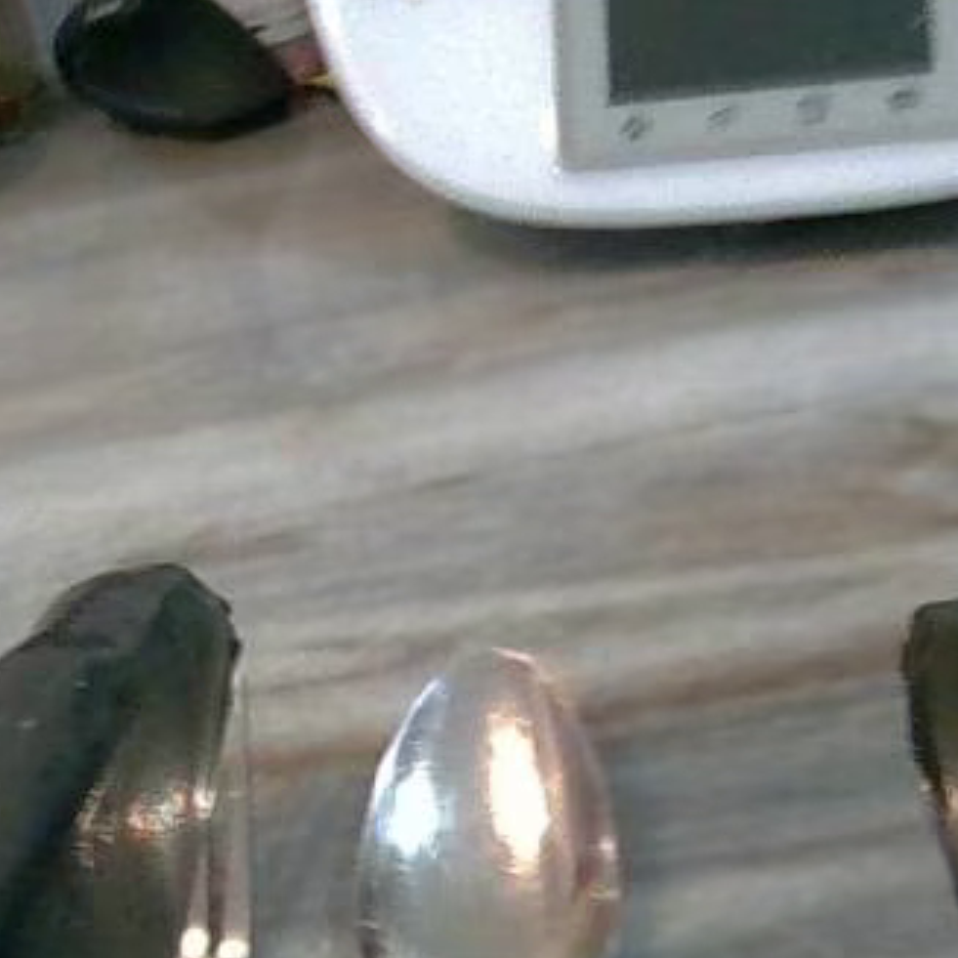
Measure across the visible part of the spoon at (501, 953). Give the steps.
True span: about 3.6 cm
Edges: (358, 953), (613, 953)
Span in the image = 613 - 358 = 255 px
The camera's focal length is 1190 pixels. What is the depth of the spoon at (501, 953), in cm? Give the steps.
Depth = focal length * true span / span in the image = 1190 * 3.6 / 255 = 16.8 cm
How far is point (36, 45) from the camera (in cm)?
57.5
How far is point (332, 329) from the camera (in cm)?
35.5
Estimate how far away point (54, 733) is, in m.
0.069
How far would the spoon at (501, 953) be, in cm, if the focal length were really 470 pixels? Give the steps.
Depth = focal length * true span / span in the image = 470 * 3.6 / 255 = 6.6 cm
